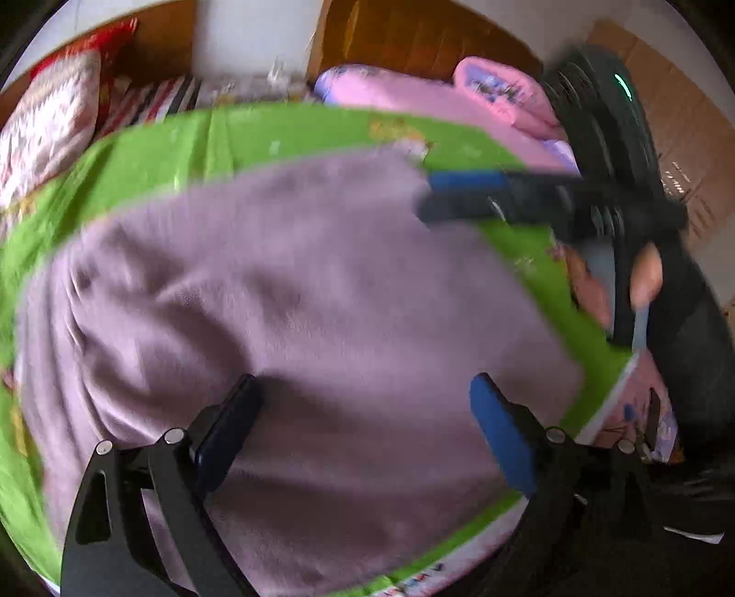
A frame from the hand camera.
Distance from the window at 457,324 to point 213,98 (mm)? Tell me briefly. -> No window in view, so I can't say.
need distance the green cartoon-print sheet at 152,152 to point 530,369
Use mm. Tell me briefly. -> Best guess: 432 millimetres.
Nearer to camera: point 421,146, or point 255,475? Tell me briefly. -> Point 255,475 sits closer.
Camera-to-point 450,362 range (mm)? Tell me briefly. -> It's about 133 millimetres away.
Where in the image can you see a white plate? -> No white plate in view, so I can't say.
